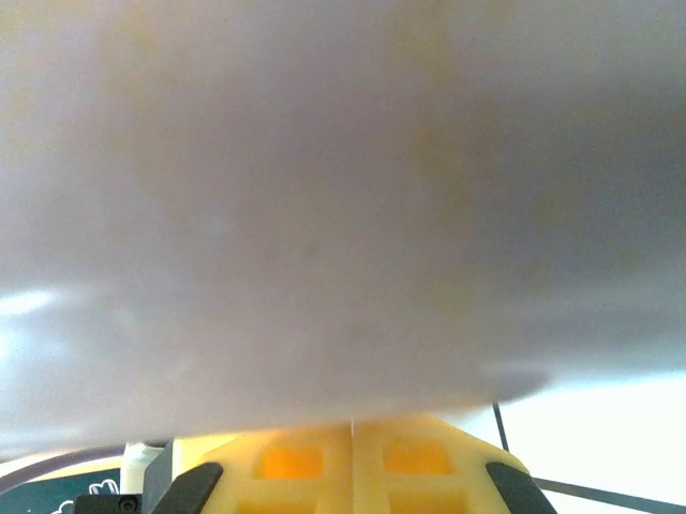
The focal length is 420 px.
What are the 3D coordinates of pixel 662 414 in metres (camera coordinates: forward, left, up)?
(0.109, -0.083, -0.040)

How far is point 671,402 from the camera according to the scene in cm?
10.7

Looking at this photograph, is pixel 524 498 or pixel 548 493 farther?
pixel 548 493

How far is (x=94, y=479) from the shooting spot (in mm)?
603

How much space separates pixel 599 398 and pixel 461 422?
80 mm

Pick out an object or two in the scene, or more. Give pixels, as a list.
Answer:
- blurred tin wall (343, 193)

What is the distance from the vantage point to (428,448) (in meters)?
0.069

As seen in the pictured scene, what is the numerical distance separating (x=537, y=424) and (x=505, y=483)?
0.358 feet

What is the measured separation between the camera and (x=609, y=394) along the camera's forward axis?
0.407ft

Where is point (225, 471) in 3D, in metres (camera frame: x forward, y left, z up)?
(0.061, 0.017, -0.031)

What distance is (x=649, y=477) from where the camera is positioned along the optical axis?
0.372 ft

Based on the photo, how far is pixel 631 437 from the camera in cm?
11.7

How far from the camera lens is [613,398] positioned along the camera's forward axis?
0.401 ft

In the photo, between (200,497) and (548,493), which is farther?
(548,493)

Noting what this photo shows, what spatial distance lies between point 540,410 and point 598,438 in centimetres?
2.4

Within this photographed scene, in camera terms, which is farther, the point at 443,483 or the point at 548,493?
the point at 548,493

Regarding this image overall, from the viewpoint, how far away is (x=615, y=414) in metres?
0.122
